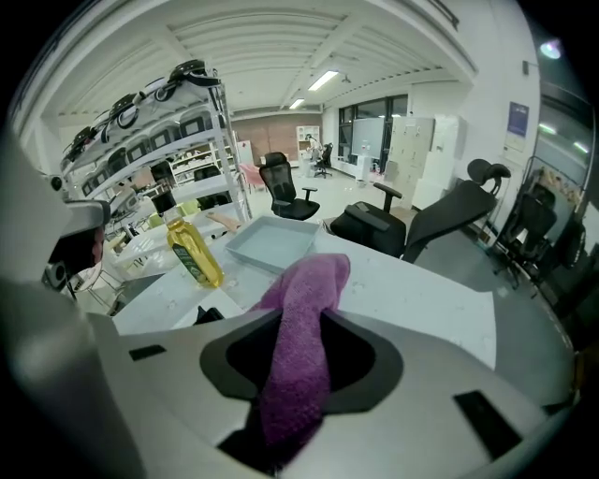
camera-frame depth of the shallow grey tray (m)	0.37
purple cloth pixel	[311, 285]
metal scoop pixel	no metal scoop in this image
